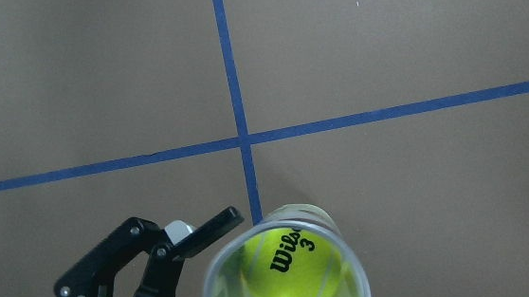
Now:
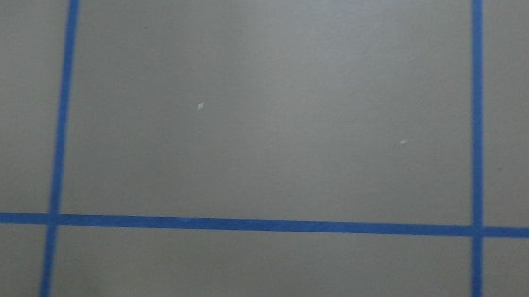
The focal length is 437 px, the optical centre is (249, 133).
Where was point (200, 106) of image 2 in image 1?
[359, 2]
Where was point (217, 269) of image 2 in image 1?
[418, 152]
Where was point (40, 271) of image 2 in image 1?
[244, 192]
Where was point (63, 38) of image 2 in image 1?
out of view
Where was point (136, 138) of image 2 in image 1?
[303, 47]
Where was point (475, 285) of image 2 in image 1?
out of view
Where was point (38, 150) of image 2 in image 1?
[213, 81]
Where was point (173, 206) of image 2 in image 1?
[357, 102]
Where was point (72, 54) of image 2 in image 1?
out of view
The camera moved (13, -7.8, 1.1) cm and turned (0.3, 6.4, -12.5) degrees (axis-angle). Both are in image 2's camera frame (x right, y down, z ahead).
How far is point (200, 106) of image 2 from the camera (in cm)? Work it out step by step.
In image 1: (359, 2)
Lens distortion: small
Without the rotation = (359, 2) rotated by (-0.3, -6.4, 12.5) degrees = (333, 29)
Shift in x = 333 − 200 = 133 px
Pixels from centre = 333 − 249 = 84 px
Depth = (focal length × move right − pixels from centre × move ahead) ÷ shift = (437 × 13 − 84 × 1.1) ÷ 133 = (5681 − 92.4) ÷ 133 = 5588.6 ÷ 133 = 42.0 cm
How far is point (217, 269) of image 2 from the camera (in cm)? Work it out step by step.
In image 1: (418, 152)
Lens distortion: small
Without the rotation = (418, 152) rotated by (-0.3, -6.4, 12.5) degrees = (356, 183)
Shift in x = 356 − 217 = 139 px
Pixels from centre = 356 − 249 = 107 px
Depth = (focal length × move right − pixels from centre × move ahead) ÷ shift = (437 × 13 − 107 × 1.1) ÷ 139 = (5681 − 117.7) ÷ 139 = 5563.3 ÷ 139 = 40.0 cm
